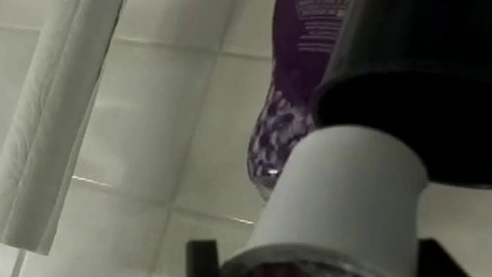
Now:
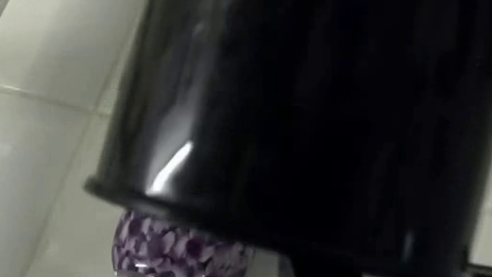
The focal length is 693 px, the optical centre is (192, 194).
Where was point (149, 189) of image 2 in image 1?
moved
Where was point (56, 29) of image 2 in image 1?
out of view
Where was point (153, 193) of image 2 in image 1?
moved
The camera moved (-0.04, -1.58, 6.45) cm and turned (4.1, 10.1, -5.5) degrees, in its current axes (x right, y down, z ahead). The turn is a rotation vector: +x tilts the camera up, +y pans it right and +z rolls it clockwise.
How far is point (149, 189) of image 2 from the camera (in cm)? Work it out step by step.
Same point in image 1: it moved, so can't triangulate
Estimated depth ≈ 11.6 cm
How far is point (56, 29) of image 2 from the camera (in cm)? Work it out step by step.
Same point in image 1: out of view, so can't triangulate
Estimated depth ≈ 42.6 cm
